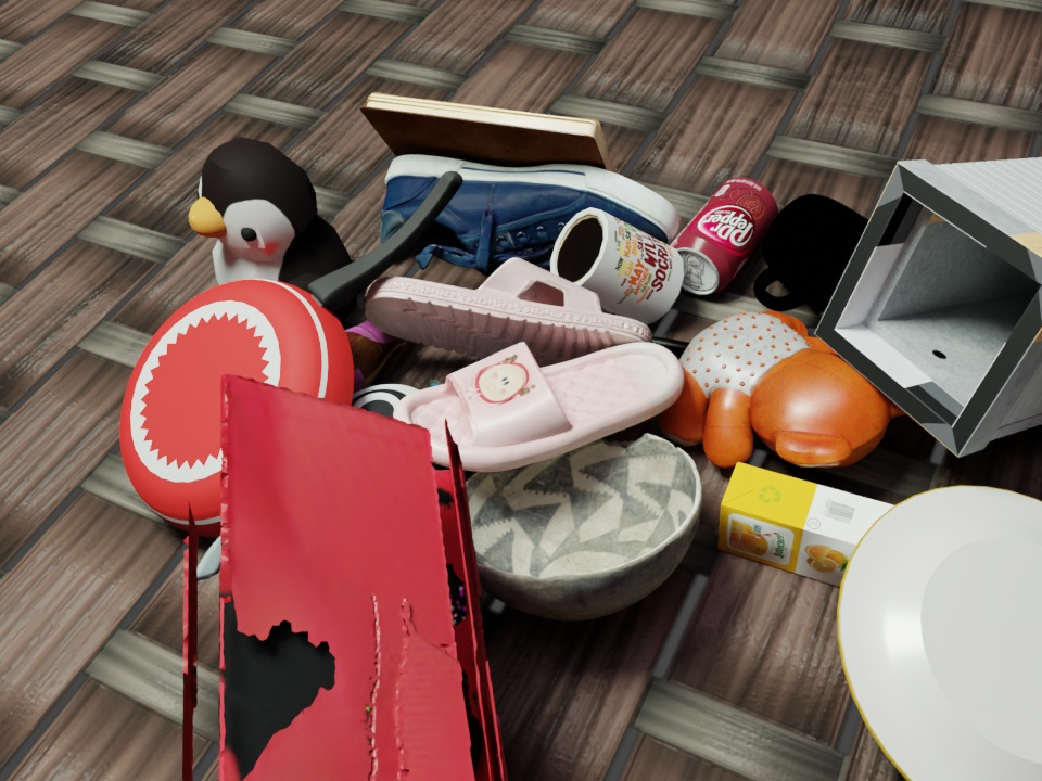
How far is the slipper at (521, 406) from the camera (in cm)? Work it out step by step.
Edges: (431, 453), (676, 355)
True size across the view ≈ 19.7 cm
Apparent size = √((676 − 431)² + (453 − 355)²) = 264 px
Focal length ≈ 1000 px
Distance = focal length × true size ÷ apparent size = 1000 × 19.7 ÷ 264 = 74.6 cm
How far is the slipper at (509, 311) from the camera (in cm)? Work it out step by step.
Edges: (365, 306), (650, 330)
True size across the view ≈ 23.8 cm
Apparent size = √((650 − 365)² + (330 − 306)²) = 286 px
Distance = focal length × true size ÷ apparent size = 1000 × 23.8 ÷ 286 = 83.2 cm
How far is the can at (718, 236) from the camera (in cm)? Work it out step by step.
Edges: (756, 181), (683, 290)
True size across the view ≈ 12.1 cm
Apparent size = √((756 − 683)² + (290 − 181)²) = 131 px
Distance = focal length × true size ÷ apparent size = 1000 × 12.1 ÷ 131 = 92.4 cm
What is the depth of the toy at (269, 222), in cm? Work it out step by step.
Edges: (228, 141), (306, 289)
True size across the view ≈ 14.8 cm
Apparent size = √((306 − 228)² + (289 − 141)²) = 167 px
Distance = focal length × true size ÷ apparent size = 1000 × 14.8 ÷ 167 = 88.6 cm
